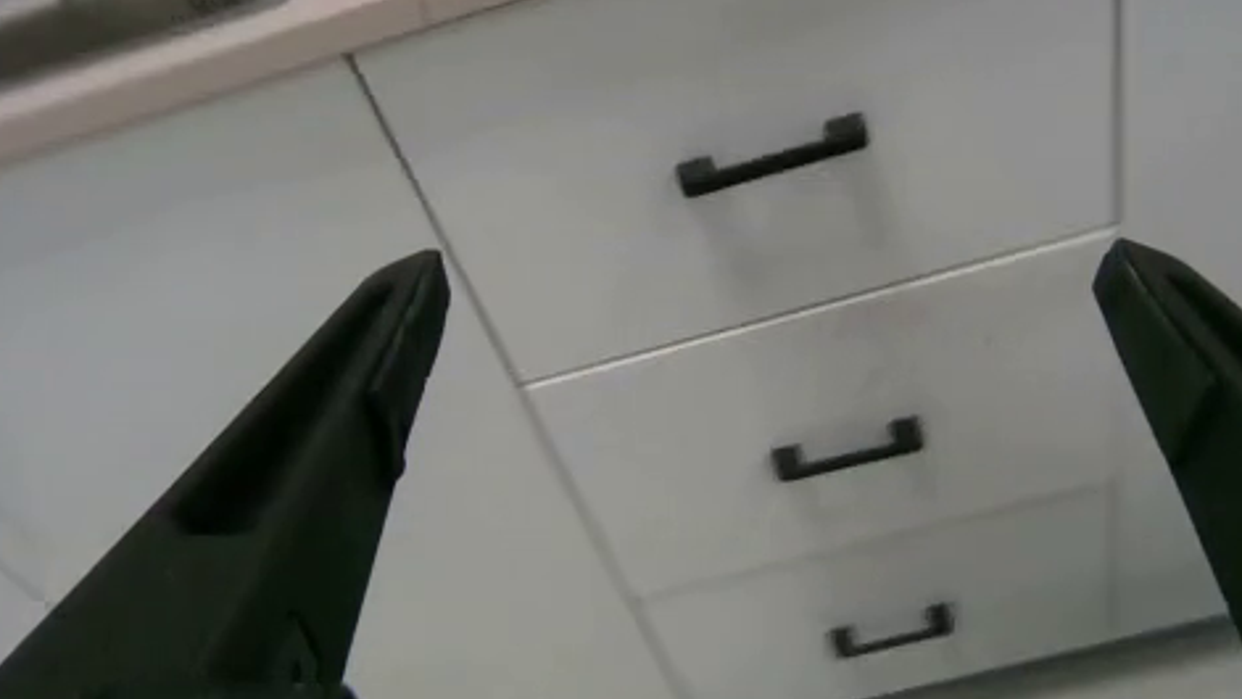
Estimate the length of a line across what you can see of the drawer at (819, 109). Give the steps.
Actual size ≈ 37.0 cm
Edges: (438, 218), (1110, 26)
Size in the image = √((1110 - 438)² + (218 - 26)²) = 699 px
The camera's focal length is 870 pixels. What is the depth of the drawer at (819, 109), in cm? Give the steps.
Depth = focal length · actual size / size in the image = 870 · 37.0 / 699 = 46.1 cm
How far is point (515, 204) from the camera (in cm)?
47.2
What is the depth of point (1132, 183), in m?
0.50
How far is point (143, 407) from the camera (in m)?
0.53
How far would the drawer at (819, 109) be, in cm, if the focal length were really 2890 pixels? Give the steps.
Depth = focal length · actual size / size in the image = 2890 · 37.0 / 699 = 153.0 cm
